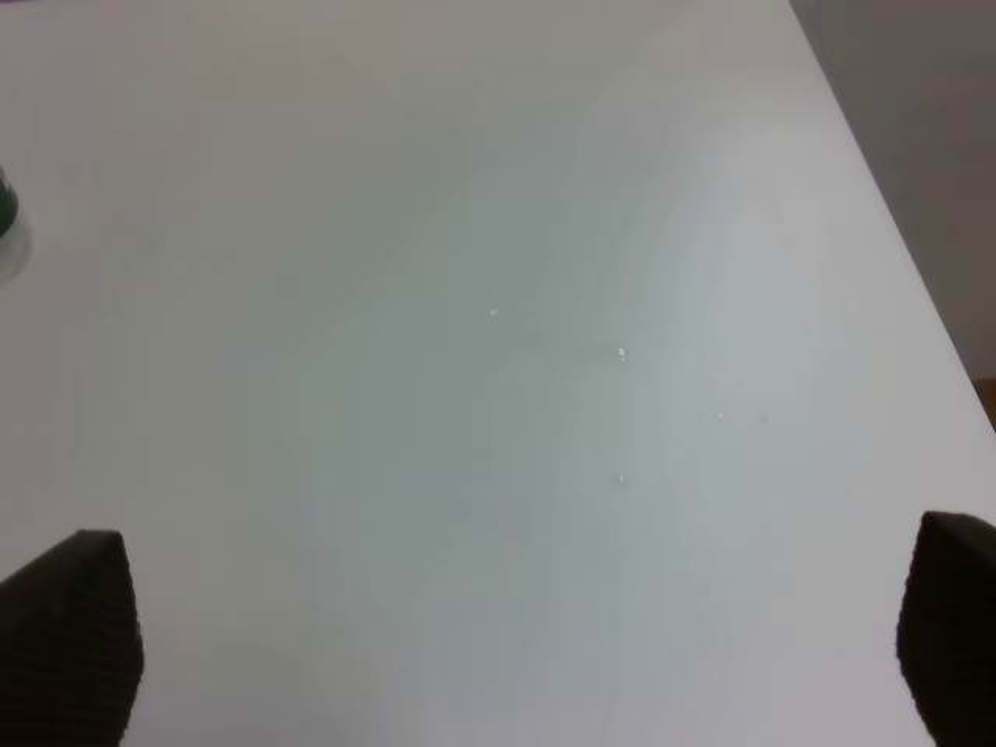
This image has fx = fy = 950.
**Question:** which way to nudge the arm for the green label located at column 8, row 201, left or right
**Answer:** left

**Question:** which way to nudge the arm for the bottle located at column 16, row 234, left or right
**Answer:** left

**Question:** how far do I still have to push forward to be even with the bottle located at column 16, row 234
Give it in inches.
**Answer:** 14

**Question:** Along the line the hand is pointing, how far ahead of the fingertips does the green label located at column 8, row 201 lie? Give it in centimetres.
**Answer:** 34

